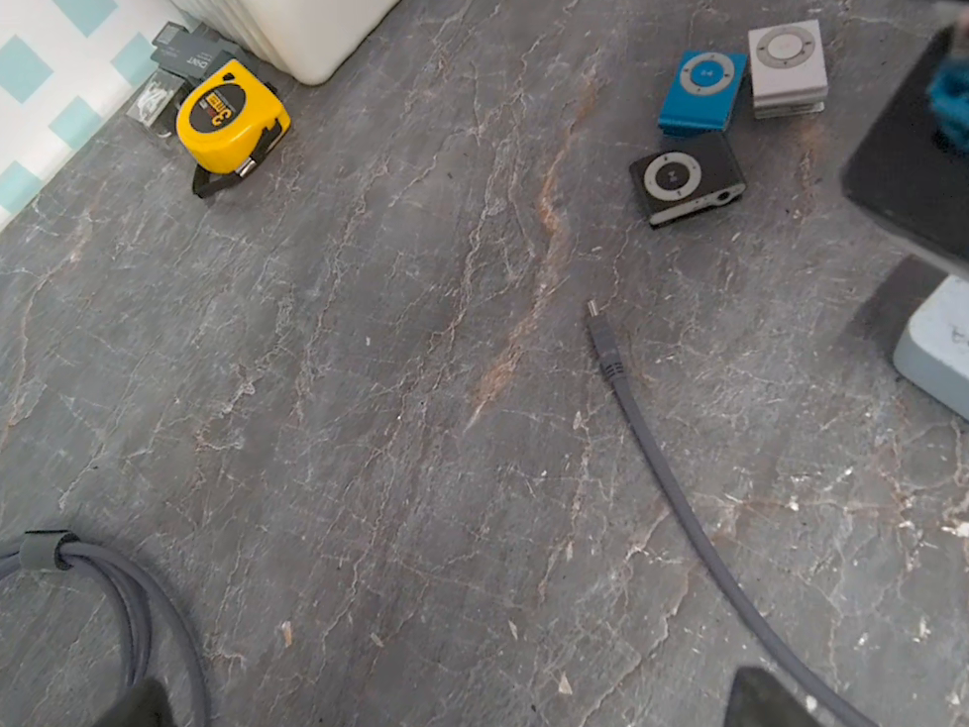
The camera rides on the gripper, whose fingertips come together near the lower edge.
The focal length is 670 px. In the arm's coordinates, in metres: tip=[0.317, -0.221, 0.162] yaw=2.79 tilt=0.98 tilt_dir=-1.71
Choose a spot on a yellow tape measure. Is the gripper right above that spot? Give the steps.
Yellow tape measure: at (230, 122)
Where the gripper would land: (581, 716)
Error right in the image ≈ -0.158 m
Error up in the image ≈ 0.269 m
Image right, in the arm's axes = (cos(yaw), sin(yaw)) = (cos(2.79), sin(2.79)) = (-0.939, 0.344)
Image up, in the arm's axes = (-sin(yaw), cos(yaw)) = (-0.344, -0.939)
Move = error right × image right + error up × image up = -0.158 × (-0.939, 0.344) + 0.269 × (-0.344, -0.939) = (0.056, -0.307) m
Target = tip + move = (0.317, -0.221) + (0.056, -0.307) = (0.373, -0.528) m
Distance to move = √(0.056² + (-0.307)²) = 0.312 m
Lined up (within 0.02 m)? 0.312 ≥ 0.02, so no
